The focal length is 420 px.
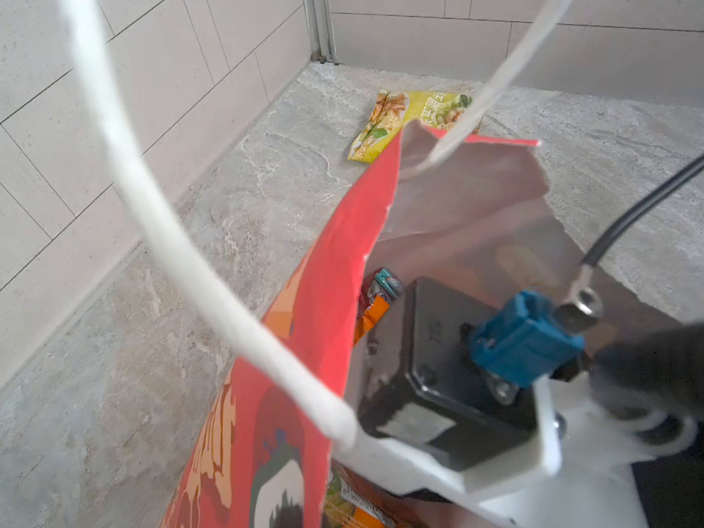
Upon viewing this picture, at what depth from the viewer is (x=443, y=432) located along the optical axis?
0.354 feet

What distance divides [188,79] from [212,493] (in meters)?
0.56

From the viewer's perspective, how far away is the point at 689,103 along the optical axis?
0.65 metres

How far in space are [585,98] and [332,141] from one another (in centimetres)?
32.9

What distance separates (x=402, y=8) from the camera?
2.428ft

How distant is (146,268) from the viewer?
49.9 centimetres

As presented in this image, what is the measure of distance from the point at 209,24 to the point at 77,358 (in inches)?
17.70

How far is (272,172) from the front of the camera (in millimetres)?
583

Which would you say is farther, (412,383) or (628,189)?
(628,189)

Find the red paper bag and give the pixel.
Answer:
[297,342]

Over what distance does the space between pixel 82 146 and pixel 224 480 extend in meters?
0.47

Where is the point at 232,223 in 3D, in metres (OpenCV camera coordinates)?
(-0.159, -0.047, 0.530)

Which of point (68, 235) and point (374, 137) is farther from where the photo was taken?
point (374, 137)

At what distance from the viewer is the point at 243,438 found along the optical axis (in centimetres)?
12.9

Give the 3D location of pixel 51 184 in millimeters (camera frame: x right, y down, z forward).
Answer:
(-352, -87, 447)

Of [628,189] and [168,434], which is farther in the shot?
[628,189]

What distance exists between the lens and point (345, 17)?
0.80 metres

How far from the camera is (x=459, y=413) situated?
0.331 ft

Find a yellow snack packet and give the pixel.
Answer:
(414, 109)
